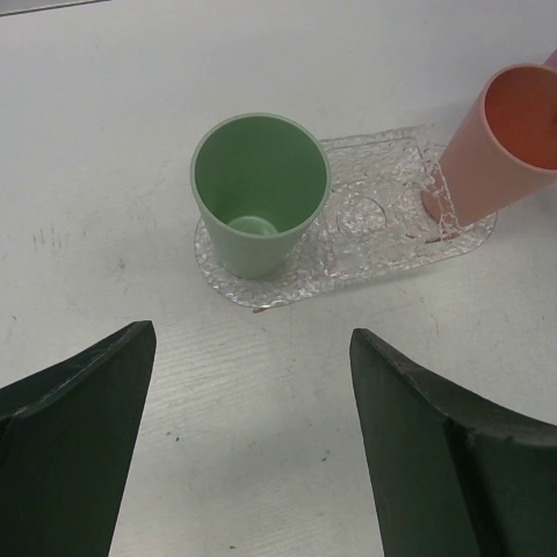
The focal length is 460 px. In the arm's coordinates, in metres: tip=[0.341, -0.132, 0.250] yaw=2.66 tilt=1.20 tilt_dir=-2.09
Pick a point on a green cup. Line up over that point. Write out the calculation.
Green cup: at (259, 167)
Spot straight below the gripper: (232, 392)
Offset right in the picture ≈ 0.012 m
Offset up in the picture ≈ 0.156 m
Picture right, in the arm's axes = (cos(yaw), sin(yaw)) = (cos(2.66), sin(2.66)) = (-0.886, 0.463)
Picture up, in the arm's axes = (-sin(yaw), cos(yaw)) = (-0.463, -0.886)
Move = offset right × picture right + offset up × picture up = 0.012 × (-0.886, 0.463) + 0.156 × (-0.463, -0.886) = (-0.083, -0.133) m
New position = tip + move = (0.341, -0.132) + (-0.083, -0.133) = (0.258, -0.265) m
Distance to move = √((-0.083)² + (-0.133)²) = 0.157 m
Already lined up (within 0.02 m)? 0.157 ≥ 0.02, so no
